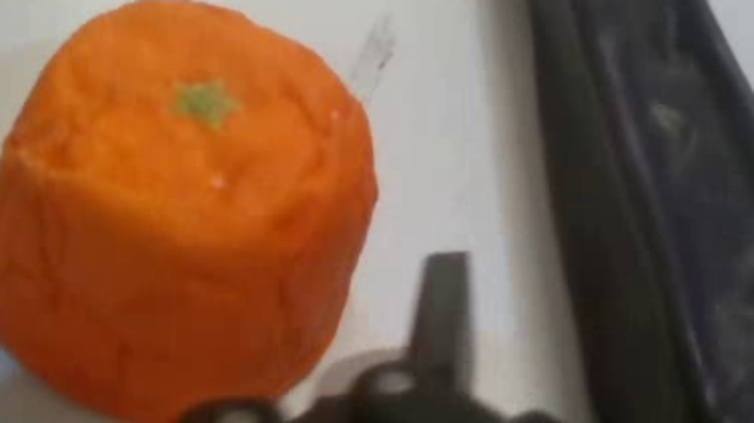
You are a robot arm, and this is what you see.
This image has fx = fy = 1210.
Prompt: From the camera's view, a person staring at the eggplant hears 'look at the orange fruit at pixel 175,197'. Which way do they turn, right or left?
A. left
B. right
Response: A

Prompt: Suppose this picture is shown in an ordinary, unmirrored preview. Does the orange fruit at pixel 175,197 appear on the right or left side of the eggplant?
A. left
B. right
Response: A

